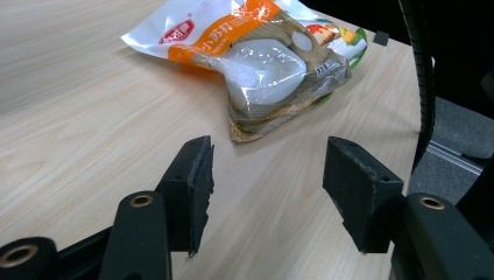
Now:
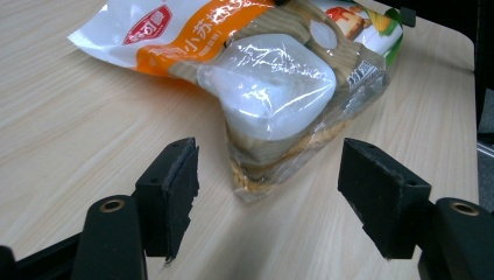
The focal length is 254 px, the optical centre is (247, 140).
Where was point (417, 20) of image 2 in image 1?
[389, 41]
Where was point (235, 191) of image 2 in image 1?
[232, 139]
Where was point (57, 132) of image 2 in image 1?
[111, 97]
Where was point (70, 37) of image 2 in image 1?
[123, 38]
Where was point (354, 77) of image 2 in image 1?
[321, 68]
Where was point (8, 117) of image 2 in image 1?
[79, 86]
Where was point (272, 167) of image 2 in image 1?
[258, 124]
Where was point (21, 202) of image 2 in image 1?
[88, 134]
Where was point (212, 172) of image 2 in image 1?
[216, 128]
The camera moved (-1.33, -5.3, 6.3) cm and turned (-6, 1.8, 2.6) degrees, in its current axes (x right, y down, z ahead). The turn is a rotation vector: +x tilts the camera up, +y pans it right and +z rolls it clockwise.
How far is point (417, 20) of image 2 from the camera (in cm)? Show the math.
Match in image 1: (389, 41)
Lens distortion: small
Without the rotation = (389, 41) rotated by (6, -1.8, -2.6) degrees = (380, 4)
Shift in x = 380 - 417 = -37 px
Pixels from centre = 380 - 247 = 133 px
Depth = (focal length * move right - pixels from centre * move ahead) / shift = (254 * (-1.33) - 133 * 6.3) / (-37) = (-337.82 - 837.9) / (-37) = -1175.72 / (-37) = 31.8 cm
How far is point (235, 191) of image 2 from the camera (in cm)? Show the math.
Match in image 1: (232, 139)
Lens distortion: small
Without the rotation = (232, 139) rotated by (6, -1.8, -2.6) degrees = (223, 113)
Shift in y = 113 - 191 = -78 px
Pixels from centre = 113 - 140 = -27 px
Depth = (focal length * move down - pixels from centre * move ahead) / shift = (254 * (-5.3) - (-27) * 6.3) / (-78) = (-1346.2 - (-170.1)) / (-78) = -1176.1 / (-78) = 15.1 cm
